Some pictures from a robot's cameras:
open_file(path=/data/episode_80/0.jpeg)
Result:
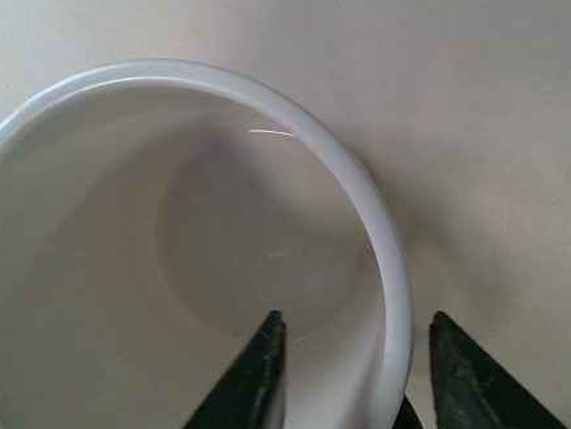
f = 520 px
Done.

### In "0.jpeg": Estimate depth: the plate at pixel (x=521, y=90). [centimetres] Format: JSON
{"estimate_cm": 16.0}

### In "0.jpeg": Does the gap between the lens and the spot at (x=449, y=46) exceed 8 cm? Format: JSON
{"estimate": true}

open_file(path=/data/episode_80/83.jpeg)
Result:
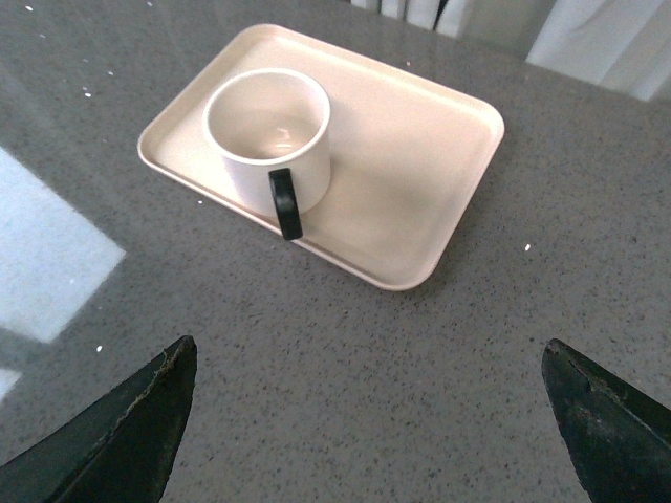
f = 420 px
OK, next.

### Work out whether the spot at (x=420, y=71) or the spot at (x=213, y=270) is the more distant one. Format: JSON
{"estimate": "spot at (x=420, y=71)"}

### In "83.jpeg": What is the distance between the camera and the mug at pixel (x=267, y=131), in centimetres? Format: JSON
{"estimate_cm": 37.9}

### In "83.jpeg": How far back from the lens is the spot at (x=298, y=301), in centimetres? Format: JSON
{"estimate_cm": 33.5}

